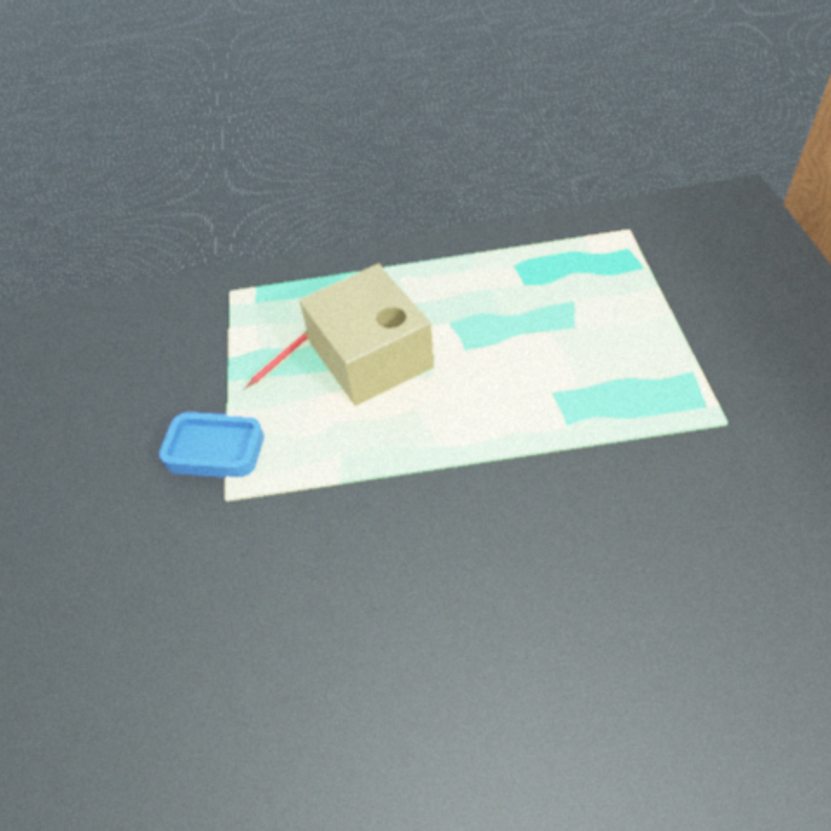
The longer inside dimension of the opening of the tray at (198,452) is 7.0 centimetres.
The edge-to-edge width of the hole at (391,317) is 2.7 centimetres.
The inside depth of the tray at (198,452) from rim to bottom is 1.0 centimetres.
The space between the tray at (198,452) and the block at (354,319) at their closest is 8.2 centimetres.
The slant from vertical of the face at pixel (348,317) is 90°.
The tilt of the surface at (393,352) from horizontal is 89°.
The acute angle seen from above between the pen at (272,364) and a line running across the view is 52°.
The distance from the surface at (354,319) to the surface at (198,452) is 18.0 centimetres.
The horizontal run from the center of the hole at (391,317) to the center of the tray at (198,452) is 18.5 centimetres.
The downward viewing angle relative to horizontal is 51°.
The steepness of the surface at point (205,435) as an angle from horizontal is 2°.
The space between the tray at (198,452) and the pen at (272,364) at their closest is 3.8 centimetres.
